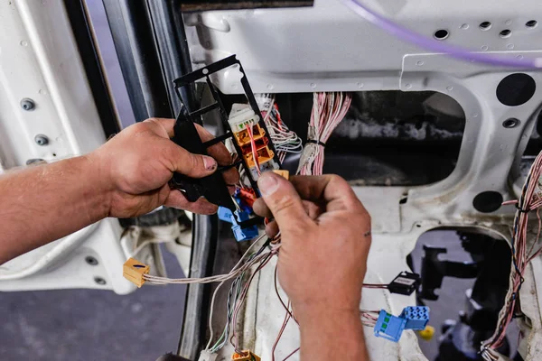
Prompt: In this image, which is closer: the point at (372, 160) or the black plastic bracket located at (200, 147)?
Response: Should be the black plastic bracket located at (200, 147).

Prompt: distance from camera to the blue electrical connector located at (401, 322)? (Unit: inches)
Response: 32.9 inches.

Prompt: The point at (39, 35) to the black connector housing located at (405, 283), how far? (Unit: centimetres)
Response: It comes to 50.2 centimetres.

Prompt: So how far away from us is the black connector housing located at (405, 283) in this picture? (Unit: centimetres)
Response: Somewhere near 93.2 centimetres.

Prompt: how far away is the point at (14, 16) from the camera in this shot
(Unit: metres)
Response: Roughly 0.853 metres.

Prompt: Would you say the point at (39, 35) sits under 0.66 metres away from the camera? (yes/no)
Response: No.

